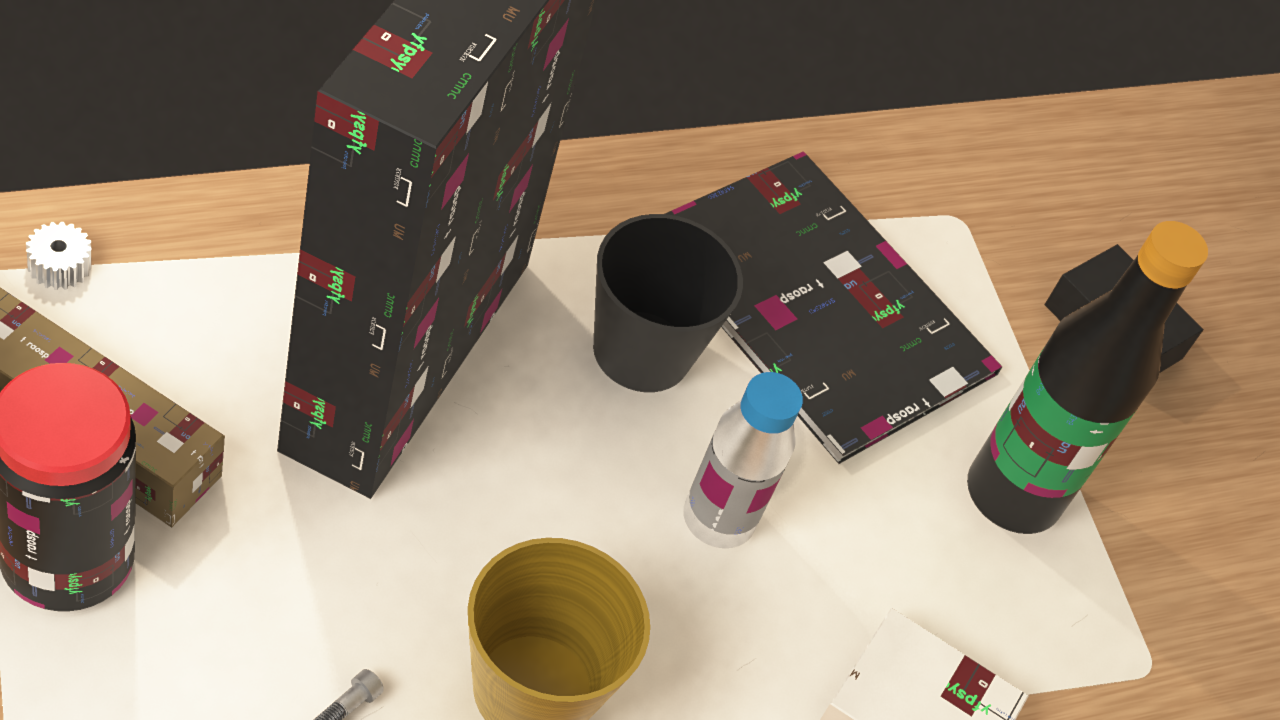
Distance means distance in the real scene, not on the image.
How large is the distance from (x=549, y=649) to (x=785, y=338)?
0.858 ft

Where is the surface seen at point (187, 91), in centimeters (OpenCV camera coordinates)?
(-50.3, -29.9, 219.3)

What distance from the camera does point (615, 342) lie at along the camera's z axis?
3.670 feet

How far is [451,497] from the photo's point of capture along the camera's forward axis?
3.553 feet

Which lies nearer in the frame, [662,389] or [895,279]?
[662,389]

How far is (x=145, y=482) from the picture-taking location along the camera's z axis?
3.337 ft

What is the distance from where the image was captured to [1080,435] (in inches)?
42.10

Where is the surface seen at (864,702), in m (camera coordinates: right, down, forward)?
(0.117, 0.179, 1.032)

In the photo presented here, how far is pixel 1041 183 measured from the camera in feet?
4.356

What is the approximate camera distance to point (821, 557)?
1.110 m

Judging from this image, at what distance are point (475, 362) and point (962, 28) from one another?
1539 millimetres

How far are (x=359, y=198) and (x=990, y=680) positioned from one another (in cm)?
43.0

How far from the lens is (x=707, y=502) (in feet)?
3.527

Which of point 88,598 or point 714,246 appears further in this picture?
point 714,246

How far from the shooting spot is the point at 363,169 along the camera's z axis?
87.8cm

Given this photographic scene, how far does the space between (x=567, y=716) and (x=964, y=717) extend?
221 mm

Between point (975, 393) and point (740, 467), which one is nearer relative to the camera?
point (740, 467)
